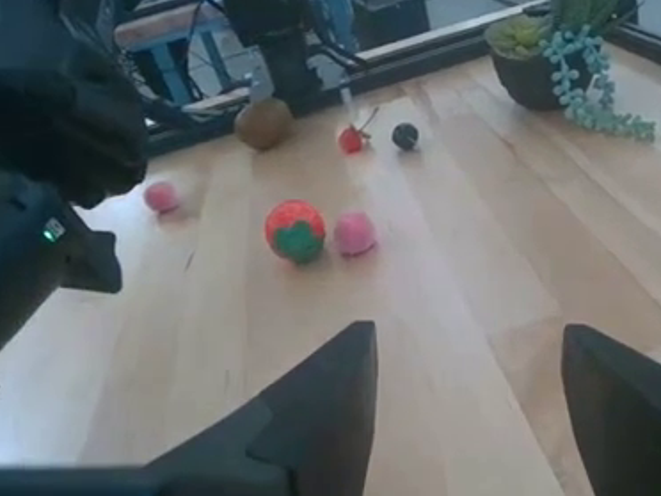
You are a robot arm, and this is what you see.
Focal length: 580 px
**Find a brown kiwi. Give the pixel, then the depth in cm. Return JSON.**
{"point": [263, 121], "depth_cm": 63.2}

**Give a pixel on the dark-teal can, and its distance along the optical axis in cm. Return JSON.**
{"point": null, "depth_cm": null}

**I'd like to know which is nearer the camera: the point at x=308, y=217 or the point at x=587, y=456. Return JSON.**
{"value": "point at x=587, y=456"}

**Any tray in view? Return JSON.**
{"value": false}

